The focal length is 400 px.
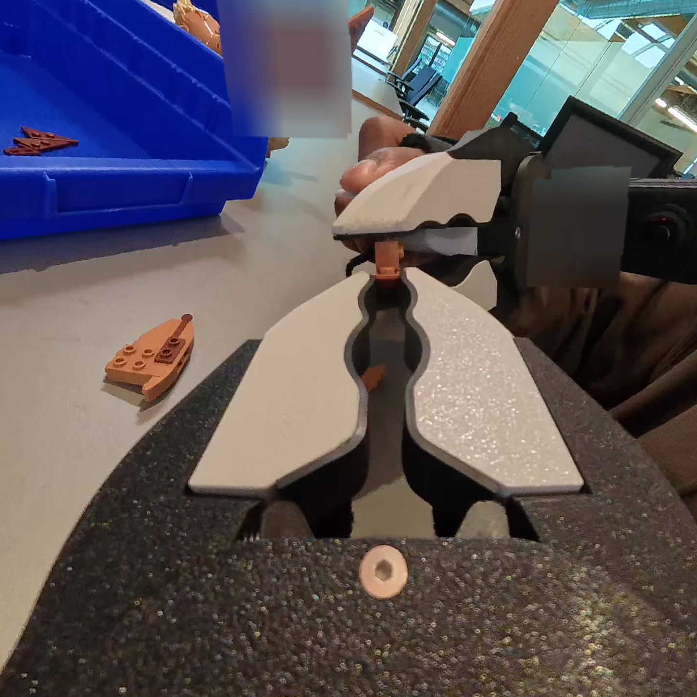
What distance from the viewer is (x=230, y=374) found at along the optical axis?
8.9cm

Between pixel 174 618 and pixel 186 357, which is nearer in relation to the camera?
pixel 174 618

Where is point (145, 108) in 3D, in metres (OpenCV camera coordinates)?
(-0.167, -0.203, 0.326)

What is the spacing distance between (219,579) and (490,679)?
33 millimetres

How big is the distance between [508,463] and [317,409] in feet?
0.118

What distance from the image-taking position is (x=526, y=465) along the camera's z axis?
66 mm

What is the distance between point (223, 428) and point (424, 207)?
0.320 ft

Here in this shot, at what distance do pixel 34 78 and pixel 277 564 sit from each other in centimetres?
47.7

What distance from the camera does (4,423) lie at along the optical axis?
0.536 feet

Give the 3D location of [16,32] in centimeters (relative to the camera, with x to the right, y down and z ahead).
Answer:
(-29.7, -28.8, 35.5)

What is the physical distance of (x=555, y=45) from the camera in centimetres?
350.2

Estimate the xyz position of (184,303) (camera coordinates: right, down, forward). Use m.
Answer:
(-0.094, -0.029, 0.241)

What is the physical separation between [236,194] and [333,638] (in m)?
0.298

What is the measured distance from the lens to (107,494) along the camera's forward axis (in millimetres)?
70

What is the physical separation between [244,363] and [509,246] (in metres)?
0.148

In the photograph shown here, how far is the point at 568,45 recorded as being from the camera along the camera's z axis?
3318 millimetres

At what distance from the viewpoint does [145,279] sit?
0.241 meters

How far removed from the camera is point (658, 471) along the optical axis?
0.063 meters

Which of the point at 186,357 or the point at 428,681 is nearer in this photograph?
the point at 428,681

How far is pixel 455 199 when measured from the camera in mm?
144
